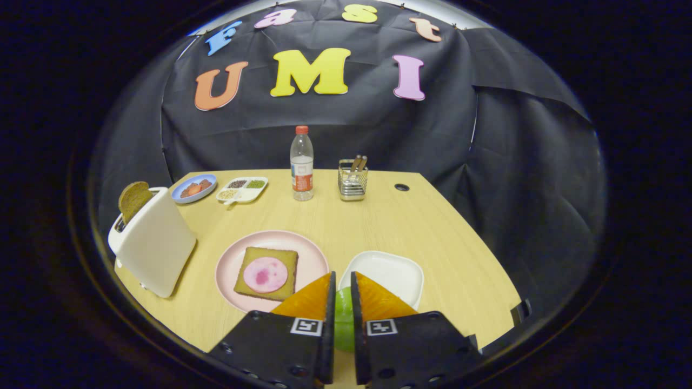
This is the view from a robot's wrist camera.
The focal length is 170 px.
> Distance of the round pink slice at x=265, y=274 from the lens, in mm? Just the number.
234
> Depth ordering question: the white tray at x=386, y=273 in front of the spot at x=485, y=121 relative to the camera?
Yes.
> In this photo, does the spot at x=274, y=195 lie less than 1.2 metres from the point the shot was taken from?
Yes.
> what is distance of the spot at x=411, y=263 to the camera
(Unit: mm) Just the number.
301
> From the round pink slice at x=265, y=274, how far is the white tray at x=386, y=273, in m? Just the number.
0.214
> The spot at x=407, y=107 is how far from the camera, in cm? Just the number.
70.5
